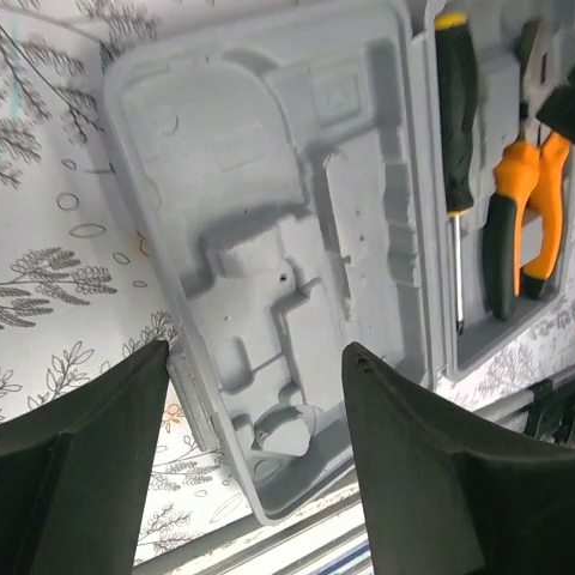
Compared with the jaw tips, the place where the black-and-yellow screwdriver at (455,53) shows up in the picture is higher.
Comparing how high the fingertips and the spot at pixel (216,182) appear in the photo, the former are lower.
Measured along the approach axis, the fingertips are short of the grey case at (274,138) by 8 centimeters.
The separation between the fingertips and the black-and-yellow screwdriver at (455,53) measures 14 centimeters.
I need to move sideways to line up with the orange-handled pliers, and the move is 14 centimeters right.
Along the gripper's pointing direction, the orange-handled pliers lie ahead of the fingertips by 12 centimeters.
